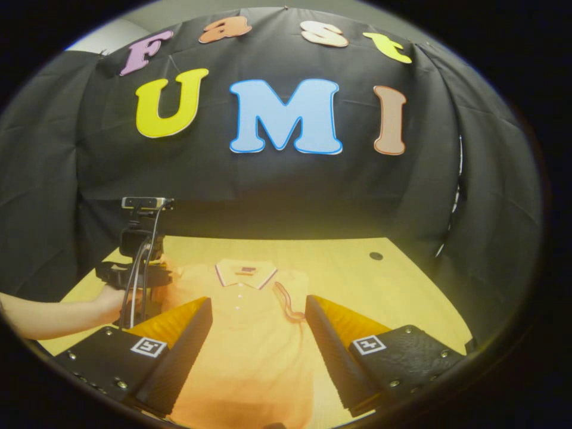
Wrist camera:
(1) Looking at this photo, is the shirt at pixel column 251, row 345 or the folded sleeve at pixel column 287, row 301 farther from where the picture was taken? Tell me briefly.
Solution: The more distant is the folded sleeve.
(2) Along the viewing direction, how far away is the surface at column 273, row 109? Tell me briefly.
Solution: 51.8cm or so.
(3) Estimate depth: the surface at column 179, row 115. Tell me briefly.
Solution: It's 49.0cm away.
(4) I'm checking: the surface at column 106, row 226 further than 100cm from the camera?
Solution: No.
